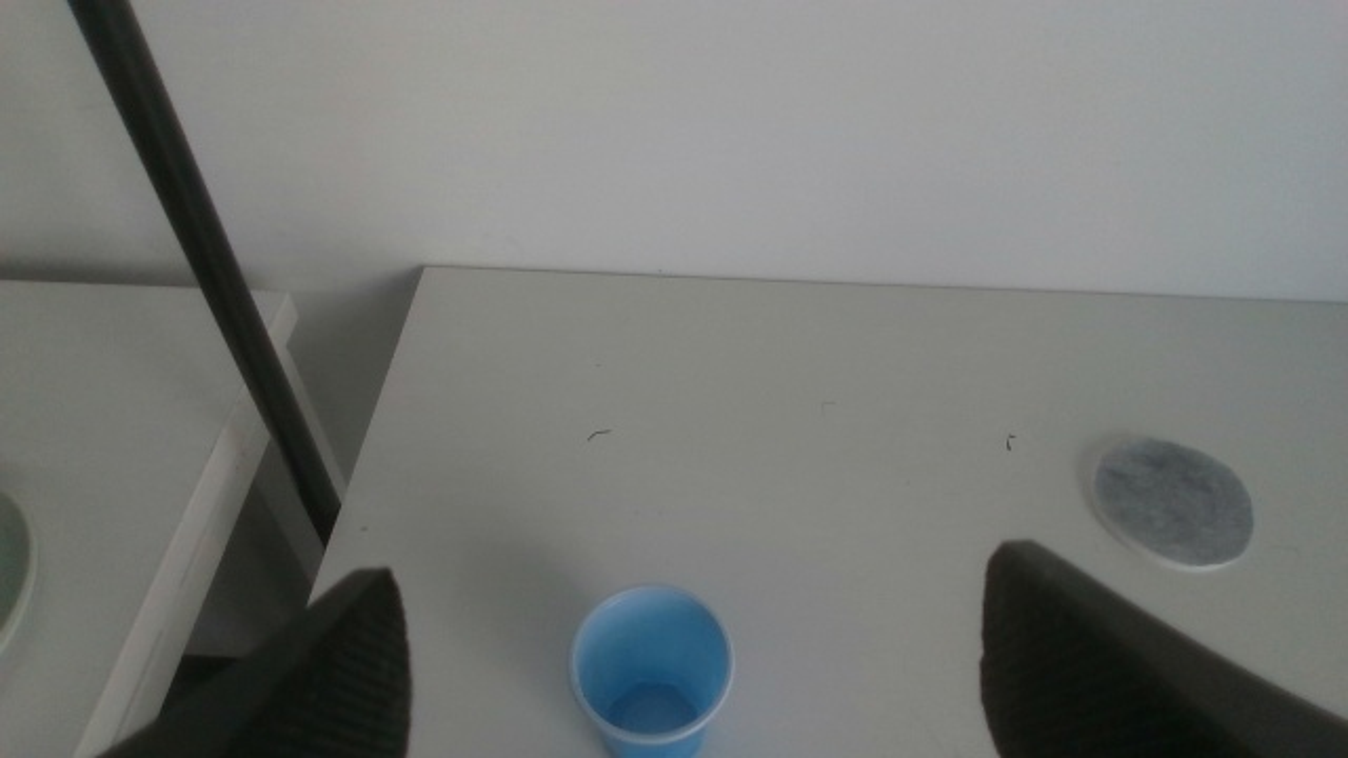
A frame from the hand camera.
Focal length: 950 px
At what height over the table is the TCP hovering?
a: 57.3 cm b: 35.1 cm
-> b
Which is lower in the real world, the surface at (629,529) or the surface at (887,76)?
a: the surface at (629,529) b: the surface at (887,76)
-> a
